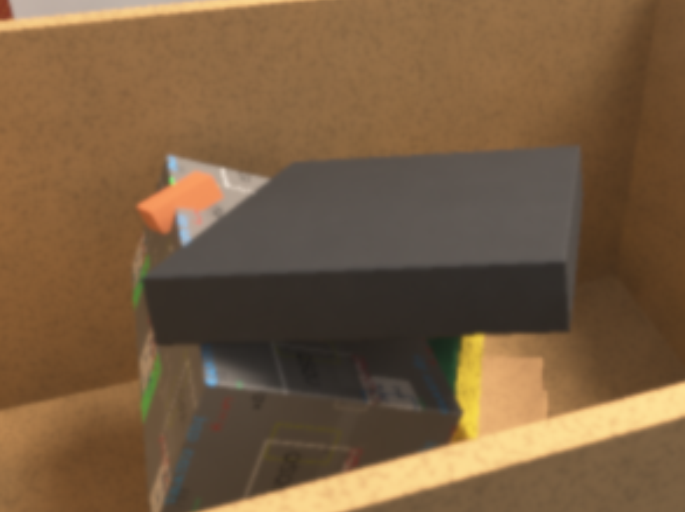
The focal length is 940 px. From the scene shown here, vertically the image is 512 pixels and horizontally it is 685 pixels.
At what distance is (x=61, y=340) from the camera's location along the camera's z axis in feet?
1.77

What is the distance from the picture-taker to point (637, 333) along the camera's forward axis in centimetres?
57.0

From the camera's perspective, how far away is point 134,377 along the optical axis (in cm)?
56.6

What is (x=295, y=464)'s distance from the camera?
336mm

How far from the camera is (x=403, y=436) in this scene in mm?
341

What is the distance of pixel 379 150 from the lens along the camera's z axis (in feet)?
1.68

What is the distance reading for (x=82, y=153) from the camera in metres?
0.47

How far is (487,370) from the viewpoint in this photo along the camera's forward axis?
522mm

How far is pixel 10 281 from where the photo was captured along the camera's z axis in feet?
1.67
